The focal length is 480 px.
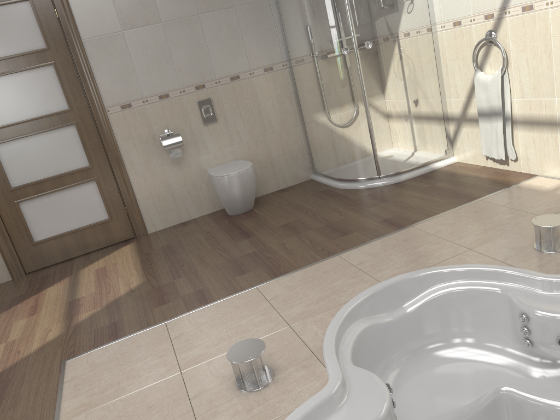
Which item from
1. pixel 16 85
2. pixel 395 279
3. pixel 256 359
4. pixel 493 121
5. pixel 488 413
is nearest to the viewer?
pixel 256 359

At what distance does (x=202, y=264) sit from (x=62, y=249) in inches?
57.0

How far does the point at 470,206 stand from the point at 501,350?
3.30 ft

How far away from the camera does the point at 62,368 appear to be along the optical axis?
2269 mm

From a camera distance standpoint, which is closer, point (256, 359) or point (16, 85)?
point (256, 359)

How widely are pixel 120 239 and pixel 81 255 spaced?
33 centimetres

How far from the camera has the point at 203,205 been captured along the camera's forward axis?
4.16 metres

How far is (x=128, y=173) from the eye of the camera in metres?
3.89

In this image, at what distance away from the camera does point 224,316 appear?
7.78 ft

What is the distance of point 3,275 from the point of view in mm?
3724

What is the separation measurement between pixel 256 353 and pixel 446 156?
2703 mm

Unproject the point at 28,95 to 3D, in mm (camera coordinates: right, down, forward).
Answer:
(-1852, -838, 3566)

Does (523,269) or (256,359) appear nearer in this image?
(256,359)

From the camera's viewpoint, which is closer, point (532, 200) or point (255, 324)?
point (255, 324)

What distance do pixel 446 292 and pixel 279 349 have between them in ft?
2.71

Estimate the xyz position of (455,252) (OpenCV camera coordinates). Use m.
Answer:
(0.88, 0.21, 2.43)

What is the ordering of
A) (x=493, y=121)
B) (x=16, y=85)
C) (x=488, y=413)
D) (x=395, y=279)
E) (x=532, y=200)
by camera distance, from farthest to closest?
(x=16, y=85)
(x=493, y=121)
(x=532, y=200)
(x=395, y=279)
(x=488, y=413)

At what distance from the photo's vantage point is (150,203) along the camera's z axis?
4.00 metres

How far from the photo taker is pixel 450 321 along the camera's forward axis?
2.28 meters

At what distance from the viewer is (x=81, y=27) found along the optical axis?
3.57 meters

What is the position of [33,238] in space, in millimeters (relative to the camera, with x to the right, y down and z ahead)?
(-1917, 223, 3773)

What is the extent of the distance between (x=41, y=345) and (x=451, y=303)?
2094 millimetres

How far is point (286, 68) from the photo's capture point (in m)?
4.17
